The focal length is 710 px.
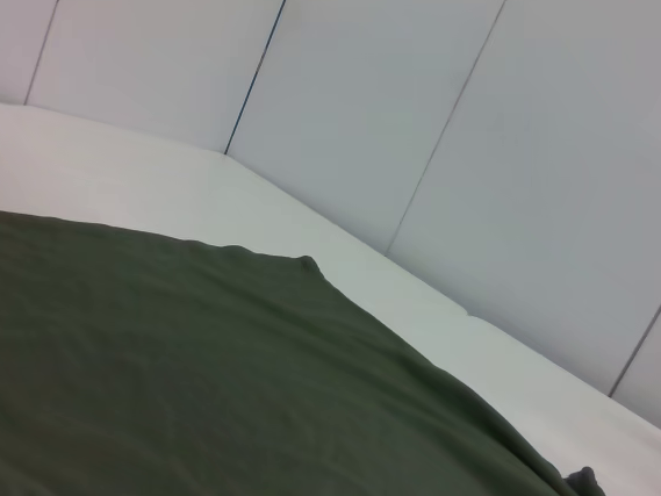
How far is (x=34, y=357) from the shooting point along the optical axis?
421 millimetres

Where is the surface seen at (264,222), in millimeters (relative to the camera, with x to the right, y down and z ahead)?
(-89, -34, 945)

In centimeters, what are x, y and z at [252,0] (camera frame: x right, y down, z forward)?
(-12.7, -40.5, 116.4)

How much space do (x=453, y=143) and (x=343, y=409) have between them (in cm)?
61.0

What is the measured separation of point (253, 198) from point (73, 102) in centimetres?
29.0

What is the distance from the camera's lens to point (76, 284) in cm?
53.3

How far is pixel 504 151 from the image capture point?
100.0 cm

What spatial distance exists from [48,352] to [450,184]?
72.2cm

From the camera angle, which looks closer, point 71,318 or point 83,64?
point 71,318

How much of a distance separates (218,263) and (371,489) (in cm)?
32.9

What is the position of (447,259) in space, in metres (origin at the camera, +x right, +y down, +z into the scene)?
(0.173, 0.017, 1.043)

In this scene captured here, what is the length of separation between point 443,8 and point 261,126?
367 millimetres

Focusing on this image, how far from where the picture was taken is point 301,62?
1193 millimetres

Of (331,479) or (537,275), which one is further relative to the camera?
(537,275)

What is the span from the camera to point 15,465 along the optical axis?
332mm

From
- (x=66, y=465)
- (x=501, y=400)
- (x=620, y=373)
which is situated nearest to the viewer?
(x=66, y=465)

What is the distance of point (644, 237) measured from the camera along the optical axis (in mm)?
890

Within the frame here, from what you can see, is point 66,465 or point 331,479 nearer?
point 66,465

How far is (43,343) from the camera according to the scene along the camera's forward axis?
1.446 feet

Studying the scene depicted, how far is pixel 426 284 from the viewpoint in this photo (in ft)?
3.390

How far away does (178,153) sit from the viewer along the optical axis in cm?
111.2

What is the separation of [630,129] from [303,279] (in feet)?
1.535

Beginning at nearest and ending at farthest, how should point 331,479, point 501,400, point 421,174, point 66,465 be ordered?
point 66,465 → point 331,479 → point 501,400 → point 421,174
